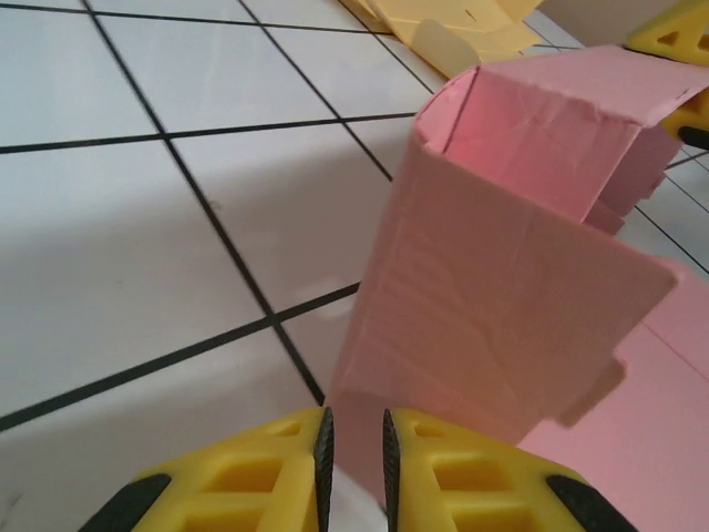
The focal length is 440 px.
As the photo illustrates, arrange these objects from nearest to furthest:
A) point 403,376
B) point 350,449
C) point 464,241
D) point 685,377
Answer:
1. point 464,241
2. point 403,376
3. point 350,449
4. point 685,377

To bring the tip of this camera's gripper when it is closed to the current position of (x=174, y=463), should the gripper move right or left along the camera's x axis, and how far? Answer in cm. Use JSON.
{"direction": "left", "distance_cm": 2.9}

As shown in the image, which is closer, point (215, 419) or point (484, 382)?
point (484, 382)

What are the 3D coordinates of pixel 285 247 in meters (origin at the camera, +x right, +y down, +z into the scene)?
(-0.027, -0.008, 0.177)

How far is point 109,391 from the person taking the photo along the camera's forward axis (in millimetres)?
122

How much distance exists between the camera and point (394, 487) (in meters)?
0.073

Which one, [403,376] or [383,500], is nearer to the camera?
[403,376]

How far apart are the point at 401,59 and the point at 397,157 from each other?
131 millimetres

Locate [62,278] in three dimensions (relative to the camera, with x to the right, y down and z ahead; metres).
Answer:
(-0.091, 0.003, 0.136)

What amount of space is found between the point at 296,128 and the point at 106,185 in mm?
101

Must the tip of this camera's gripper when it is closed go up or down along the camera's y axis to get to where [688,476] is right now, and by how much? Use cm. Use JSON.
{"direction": "down", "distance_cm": 5.1}

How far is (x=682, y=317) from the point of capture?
24.9 cm

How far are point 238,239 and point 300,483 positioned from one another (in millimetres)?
123

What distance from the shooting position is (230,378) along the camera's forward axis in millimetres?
136

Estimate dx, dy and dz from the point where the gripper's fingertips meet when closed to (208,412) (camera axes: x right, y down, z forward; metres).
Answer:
(-0.043, 0.008, 0.034)

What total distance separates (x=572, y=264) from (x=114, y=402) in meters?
0.119

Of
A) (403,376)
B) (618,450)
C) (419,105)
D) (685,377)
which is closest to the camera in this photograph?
(403,376)

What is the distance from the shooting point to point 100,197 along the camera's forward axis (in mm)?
160

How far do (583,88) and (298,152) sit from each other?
0.148 meters

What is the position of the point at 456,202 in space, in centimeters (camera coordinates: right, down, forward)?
(1.7, -1.1, 7.1)

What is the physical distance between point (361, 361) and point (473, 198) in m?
0.048

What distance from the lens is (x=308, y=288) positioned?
0.553 feet

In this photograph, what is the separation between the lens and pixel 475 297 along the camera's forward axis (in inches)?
3.03

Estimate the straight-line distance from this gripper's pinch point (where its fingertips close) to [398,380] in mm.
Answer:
13

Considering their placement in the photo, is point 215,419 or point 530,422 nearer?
point 530,422

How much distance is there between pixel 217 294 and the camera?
0.501 feet

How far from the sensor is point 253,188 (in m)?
0.190
